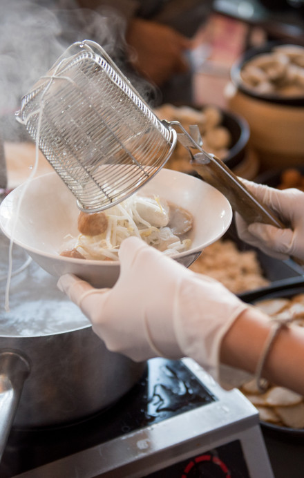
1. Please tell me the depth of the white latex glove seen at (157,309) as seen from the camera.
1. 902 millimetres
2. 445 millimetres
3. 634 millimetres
3.
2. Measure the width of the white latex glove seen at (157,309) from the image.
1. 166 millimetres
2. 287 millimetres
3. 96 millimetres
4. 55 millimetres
3.
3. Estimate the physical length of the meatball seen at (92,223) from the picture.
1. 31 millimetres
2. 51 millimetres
1.
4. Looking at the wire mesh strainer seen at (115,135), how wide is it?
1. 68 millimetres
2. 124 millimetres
2.
